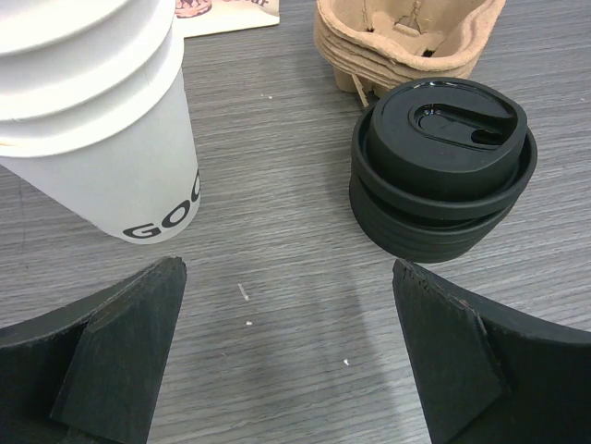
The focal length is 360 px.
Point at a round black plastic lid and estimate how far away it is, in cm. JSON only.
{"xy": [446, 138], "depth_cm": 17.0}
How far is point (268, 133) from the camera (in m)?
0.251
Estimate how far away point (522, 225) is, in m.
0.227
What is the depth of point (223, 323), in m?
0.195
